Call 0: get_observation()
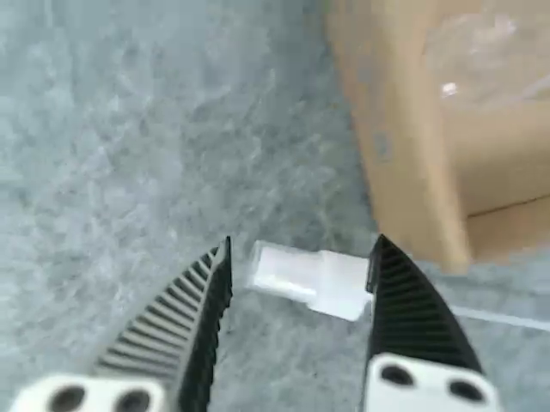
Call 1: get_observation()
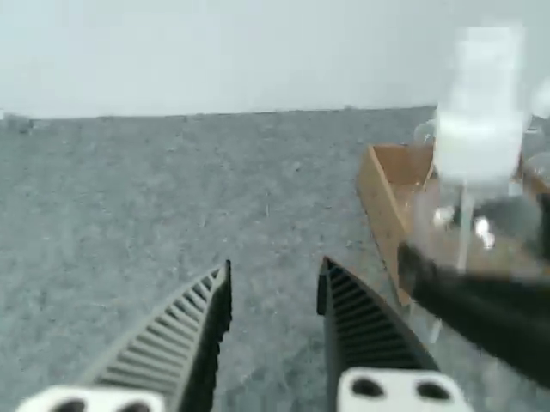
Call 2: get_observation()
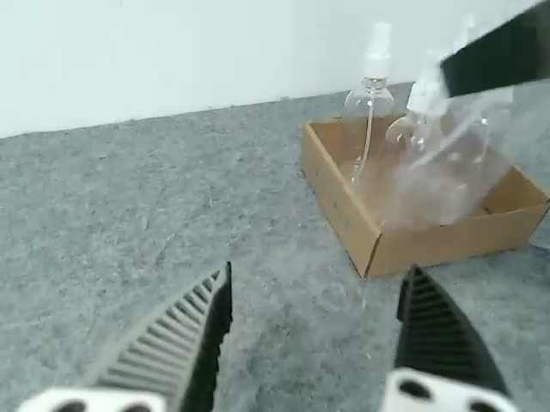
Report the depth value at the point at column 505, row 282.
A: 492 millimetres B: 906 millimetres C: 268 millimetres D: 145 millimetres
C: 268 millimetres
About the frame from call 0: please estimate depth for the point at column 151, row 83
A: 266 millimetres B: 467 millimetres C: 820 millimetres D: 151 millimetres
D: 151 millimetres
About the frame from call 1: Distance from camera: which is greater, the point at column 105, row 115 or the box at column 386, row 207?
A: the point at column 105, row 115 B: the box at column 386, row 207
A: the point at column 105, row 115
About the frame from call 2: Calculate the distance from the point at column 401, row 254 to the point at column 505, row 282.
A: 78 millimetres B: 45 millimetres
A: 78 millimetres
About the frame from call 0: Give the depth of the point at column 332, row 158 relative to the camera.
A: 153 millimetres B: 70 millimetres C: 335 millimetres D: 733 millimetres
A: 153 millimetres
